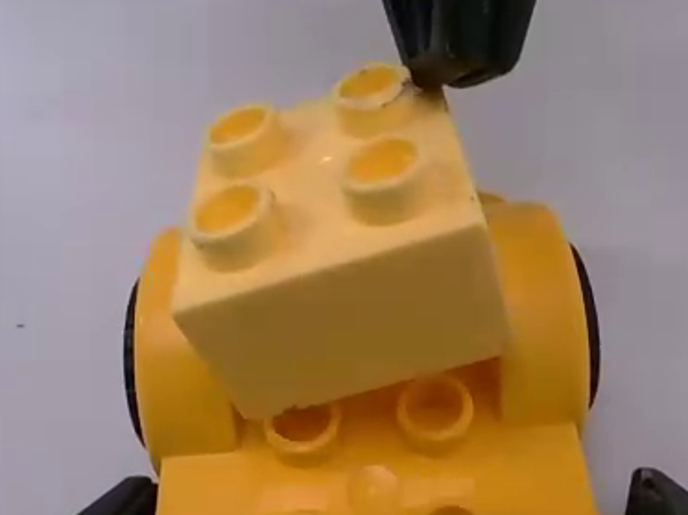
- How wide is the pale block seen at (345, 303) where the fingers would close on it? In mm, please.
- Just about 32 mm.
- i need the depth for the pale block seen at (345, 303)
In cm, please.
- The camera is 7 cm from the pale block seen at (345, 303).
